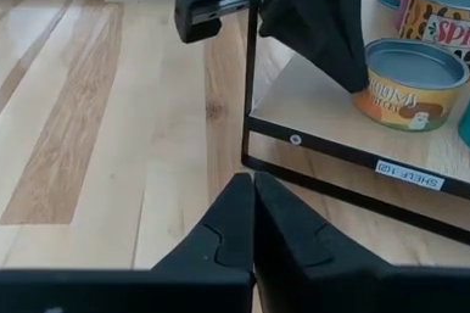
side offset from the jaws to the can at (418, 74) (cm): right: 12
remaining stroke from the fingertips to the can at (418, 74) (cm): 16
